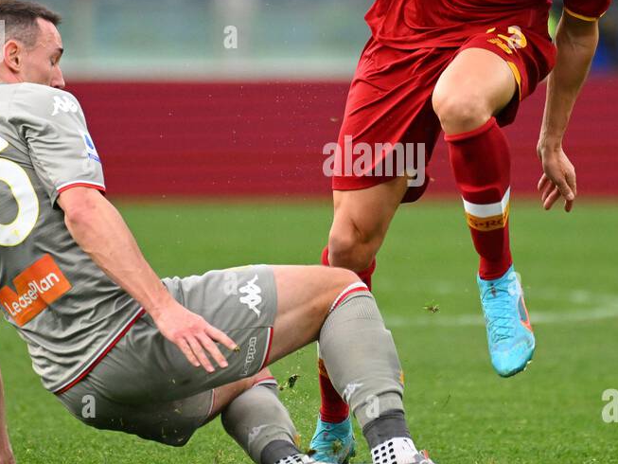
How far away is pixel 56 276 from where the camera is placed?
4864mm

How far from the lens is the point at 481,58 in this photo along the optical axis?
18.7 feet

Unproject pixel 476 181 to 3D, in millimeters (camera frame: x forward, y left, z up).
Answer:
(5722, -514, 155)

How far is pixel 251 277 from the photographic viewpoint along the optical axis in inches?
198

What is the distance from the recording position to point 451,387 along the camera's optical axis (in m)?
7.78

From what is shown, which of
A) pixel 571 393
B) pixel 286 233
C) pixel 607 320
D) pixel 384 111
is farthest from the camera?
pixel 286 233

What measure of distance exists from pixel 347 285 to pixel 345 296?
0.03 metres

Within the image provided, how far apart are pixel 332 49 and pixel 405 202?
10.9 meters

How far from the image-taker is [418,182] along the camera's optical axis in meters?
6.01

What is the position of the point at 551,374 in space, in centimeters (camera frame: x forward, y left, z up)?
(817, -106, -62)

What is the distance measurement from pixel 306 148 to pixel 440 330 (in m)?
3.31

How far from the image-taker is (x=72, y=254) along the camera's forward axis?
16.0ft

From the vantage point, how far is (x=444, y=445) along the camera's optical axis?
6284 mm

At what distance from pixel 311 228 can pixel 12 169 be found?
10135 mm

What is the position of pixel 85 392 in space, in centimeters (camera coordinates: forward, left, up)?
(493, 59, -42)

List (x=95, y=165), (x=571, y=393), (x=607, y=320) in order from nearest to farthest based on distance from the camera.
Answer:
(x=95, y=165)
(x=571, y=393)
(x=607, y=320)

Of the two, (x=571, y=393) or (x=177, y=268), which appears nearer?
(x=571, y=393)

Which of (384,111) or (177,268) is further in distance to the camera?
(177,268)

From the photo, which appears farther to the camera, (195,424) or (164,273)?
(164,273)

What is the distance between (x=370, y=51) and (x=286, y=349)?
1405 mm

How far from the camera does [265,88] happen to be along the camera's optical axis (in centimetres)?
1107

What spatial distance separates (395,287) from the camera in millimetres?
11619

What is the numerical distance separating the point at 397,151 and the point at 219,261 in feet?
21.3
